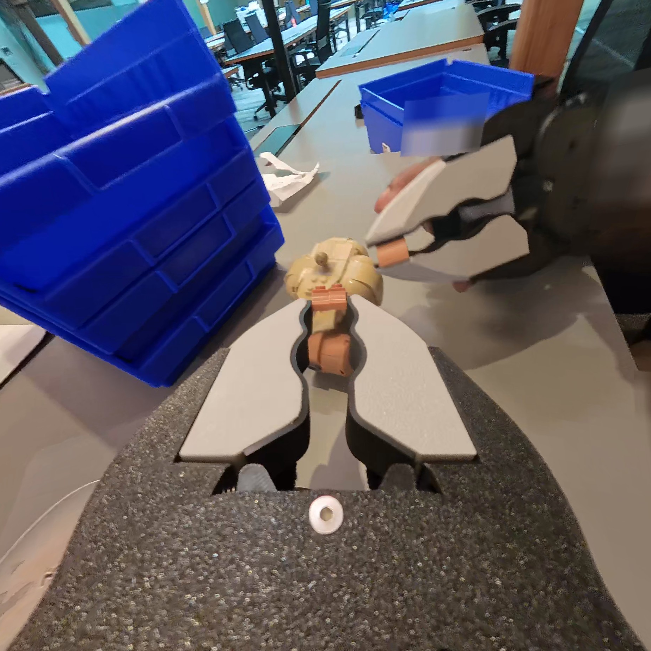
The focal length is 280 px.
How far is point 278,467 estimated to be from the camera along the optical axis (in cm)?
7.4

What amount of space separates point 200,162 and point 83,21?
7881 millimetres

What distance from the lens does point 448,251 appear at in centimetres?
15.8

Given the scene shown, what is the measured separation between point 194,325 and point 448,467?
23.8cm

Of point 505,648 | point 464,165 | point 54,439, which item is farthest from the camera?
point 54,439

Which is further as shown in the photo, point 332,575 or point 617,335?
point 617,335

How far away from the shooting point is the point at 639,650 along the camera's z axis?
0.130 ft

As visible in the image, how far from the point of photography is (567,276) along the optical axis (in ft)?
0.816

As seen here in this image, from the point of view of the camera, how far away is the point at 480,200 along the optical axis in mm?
154

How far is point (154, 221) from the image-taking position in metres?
0.200

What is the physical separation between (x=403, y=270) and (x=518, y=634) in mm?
142

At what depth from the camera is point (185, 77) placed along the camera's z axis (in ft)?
0.755

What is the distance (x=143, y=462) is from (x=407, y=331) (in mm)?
84

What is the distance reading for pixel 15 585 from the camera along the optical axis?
175 mm

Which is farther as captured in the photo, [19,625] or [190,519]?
[19,625]

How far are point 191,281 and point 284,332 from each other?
0.177 meters

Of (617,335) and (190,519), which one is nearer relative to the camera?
(190,519)

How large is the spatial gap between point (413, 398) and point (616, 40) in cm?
166.5

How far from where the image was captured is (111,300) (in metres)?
0.191

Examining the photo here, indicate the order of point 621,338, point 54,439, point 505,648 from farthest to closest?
point 54,439 > point 621,338 > point 505,648

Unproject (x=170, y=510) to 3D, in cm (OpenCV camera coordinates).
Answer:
(-2.9, 3.5, 5.5)

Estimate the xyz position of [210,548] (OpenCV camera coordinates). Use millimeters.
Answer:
(-18, 36, 47)

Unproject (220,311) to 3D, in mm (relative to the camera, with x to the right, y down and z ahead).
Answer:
(-100, -15, 272)
